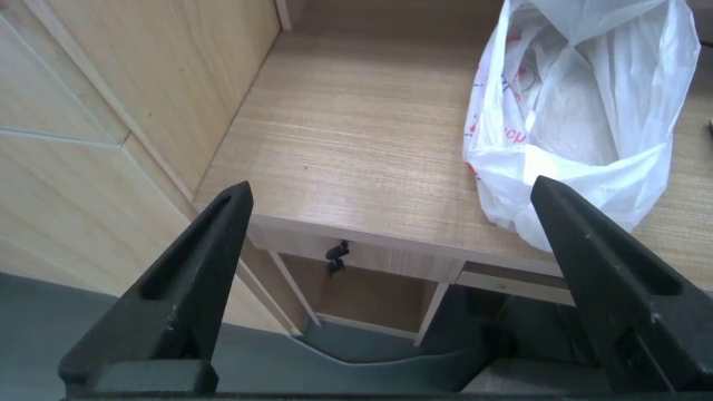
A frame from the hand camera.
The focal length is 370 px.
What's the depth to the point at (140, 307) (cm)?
7.8 cm

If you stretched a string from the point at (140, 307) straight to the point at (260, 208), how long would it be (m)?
0.327 m

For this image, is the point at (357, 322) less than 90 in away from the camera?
Yes

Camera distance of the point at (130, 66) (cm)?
29.7 cm

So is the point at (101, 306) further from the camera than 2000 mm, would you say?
No

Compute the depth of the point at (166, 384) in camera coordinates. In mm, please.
63 mm

